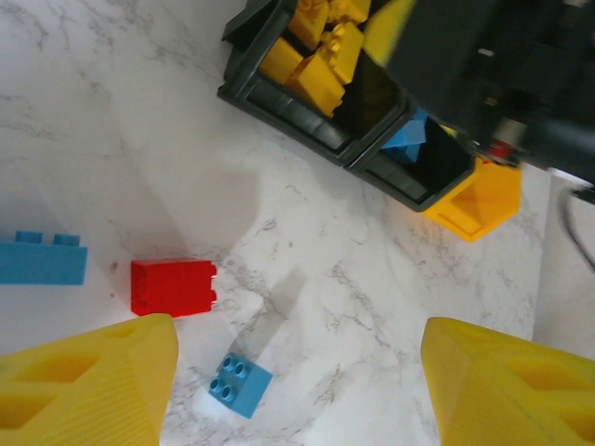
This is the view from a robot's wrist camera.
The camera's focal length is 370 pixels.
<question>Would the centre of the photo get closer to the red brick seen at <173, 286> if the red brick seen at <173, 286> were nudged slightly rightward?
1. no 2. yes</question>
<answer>2. yes</answer>
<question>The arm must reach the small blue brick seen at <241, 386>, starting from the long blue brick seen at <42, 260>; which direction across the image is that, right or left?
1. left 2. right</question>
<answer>2. right</answer>
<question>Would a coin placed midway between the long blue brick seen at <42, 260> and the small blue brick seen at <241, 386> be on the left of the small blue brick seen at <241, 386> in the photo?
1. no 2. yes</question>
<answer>2. yes</answer>
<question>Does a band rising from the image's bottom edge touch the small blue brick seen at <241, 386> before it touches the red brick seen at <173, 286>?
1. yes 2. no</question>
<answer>1. yes</answer>
